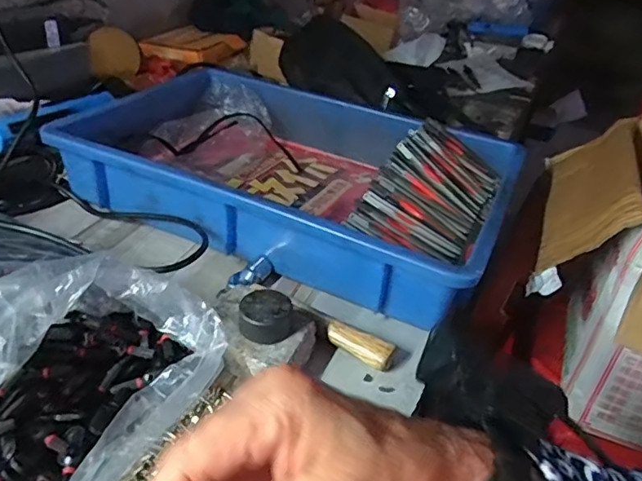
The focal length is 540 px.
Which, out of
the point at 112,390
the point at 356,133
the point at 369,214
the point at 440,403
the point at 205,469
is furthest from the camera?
the point at 356,133

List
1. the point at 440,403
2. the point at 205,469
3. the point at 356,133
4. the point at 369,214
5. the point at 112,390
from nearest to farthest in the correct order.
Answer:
the point at 205,469 → the point at 440,403 → the point at 112,390 → the point at 369,214 → the point at 356,133

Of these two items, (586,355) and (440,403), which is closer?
(440,403)

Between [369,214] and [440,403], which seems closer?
[440,403]

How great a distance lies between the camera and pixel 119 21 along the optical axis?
871 mm

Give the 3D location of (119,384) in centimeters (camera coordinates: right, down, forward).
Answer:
(-13.1, 9.3, 34.9)

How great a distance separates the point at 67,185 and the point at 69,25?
246 millimetres

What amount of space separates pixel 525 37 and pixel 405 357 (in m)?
1.289

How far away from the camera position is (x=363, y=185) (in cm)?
65.3

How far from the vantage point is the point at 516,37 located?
57.23 inches

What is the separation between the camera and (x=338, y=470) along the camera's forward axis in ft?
0.618

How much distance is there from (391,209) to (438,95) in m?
0.481

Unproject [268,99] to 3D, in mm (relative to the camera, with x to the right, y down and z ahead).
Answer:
(-71, -190, 728)

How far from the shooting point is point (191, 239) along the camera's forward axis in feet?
1.701

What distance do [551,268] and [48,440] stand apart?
0.407 meters

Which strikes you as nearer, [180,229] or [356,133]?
[180,229]

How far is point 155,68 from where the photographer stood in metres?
0.783

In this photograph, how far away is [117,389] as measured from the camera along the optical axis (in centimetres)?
34.7

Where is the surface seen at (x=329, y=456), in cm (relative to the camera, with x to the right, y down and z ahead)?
(0.3, 7.6, 18.9)

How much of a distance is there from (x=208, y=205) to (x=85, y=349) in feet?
0.552

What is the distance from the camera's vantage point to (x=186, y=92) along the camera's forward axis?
698mm

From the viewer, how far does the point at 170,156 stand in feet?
2.028

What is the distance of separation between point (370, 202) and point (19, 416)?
12.69 inches
